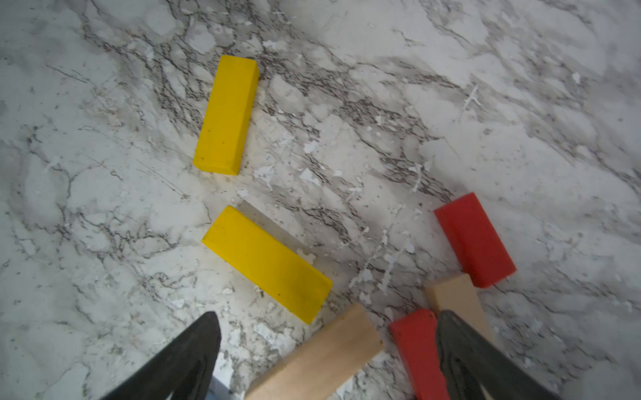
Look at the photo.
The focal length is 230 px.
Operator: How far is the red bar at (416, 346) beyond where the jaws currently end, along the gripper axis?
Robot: 0.030 m.
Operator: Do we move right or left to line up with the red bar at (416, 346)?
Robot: Right.
